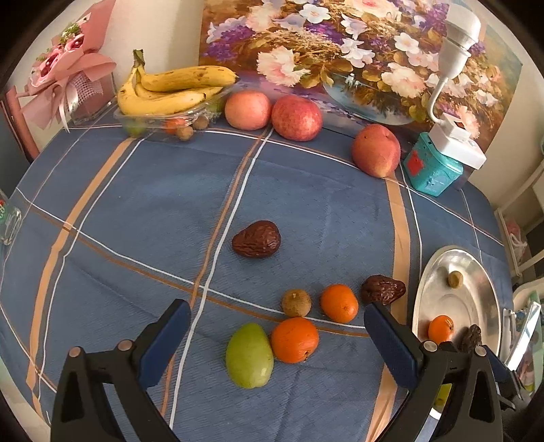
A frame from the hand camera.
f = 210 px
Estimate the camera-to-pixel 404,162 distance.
Its depth is about 313 mm.
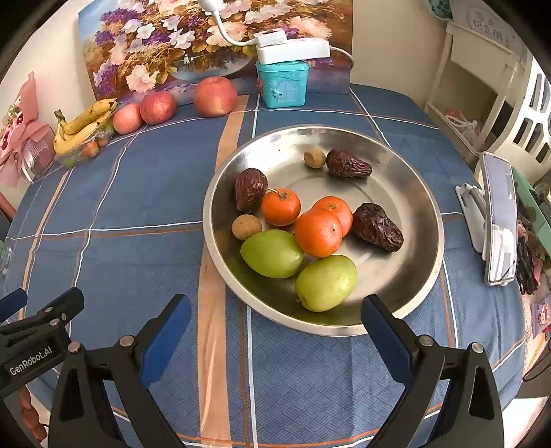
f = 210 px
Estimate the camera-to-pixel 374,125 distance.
Its depth is about 288 mm.
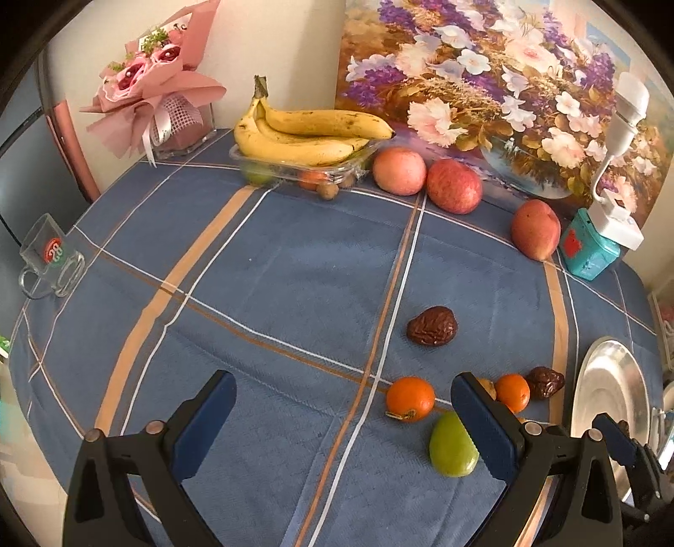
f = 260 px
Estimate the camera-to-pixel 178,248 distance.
Its depth is about 265 mm.
